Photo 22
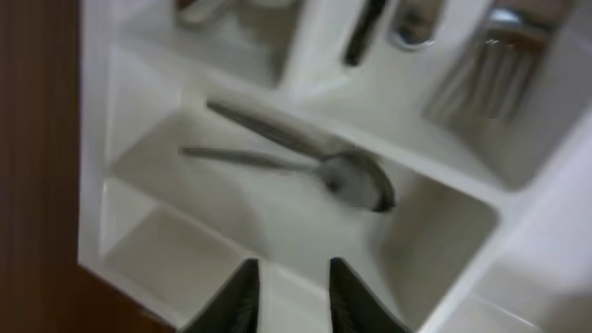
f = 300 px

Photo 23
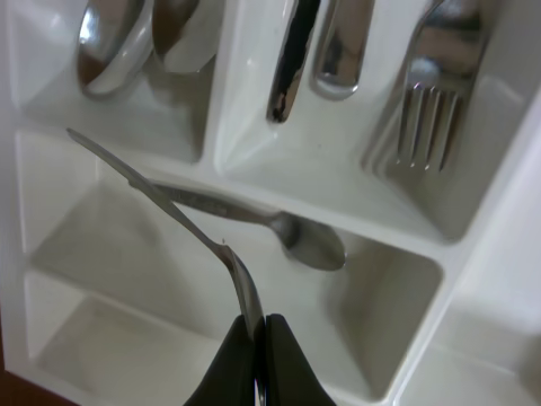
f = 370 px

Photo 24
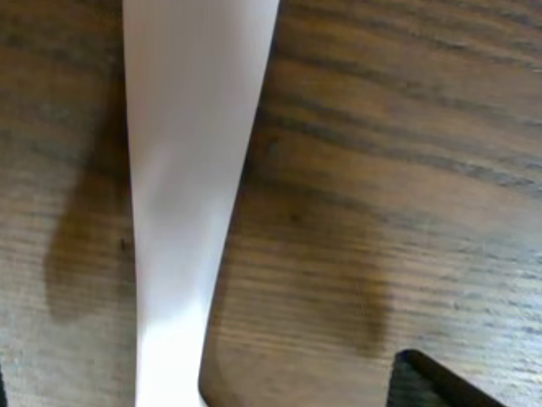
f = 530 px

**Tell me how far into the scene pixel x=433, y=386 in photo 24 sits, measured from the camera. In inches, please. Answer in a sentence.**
Pixel x=433, y=386 in photo 24 lies at roughly 3.3 inches from the camera.

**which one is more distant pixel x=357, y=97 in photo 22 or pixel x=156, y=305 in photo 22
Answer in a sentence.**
For pixel x=357, y=97 in photo 22 versus pixel x=156, y=305 in photo 22, the deeper object is pixel x=156, y=305 in photo 22.

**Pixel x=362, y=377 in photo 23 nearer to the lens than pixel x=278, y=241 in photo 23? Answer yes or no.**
Yes.

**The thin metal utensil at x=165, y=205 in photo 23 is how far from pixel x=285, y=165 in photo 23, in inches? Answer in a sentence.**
Pixel x=285, y=165 in photo 23 and the thin metal utensil at x=165, y=205 in photo 23 sit about 3.1 inches from each other.

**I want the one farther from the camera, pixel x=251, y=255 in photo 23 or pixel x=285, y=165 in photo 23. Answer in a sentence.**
From the camera's viewpoint, the farther of pixel x=251, y=255 in photo 23 and pixel x=285, y=165 in photo 23 is pixel x=251, y=255 in photo 23.

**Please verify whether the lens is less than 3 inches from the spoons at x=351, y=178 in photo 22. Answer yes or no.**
No.

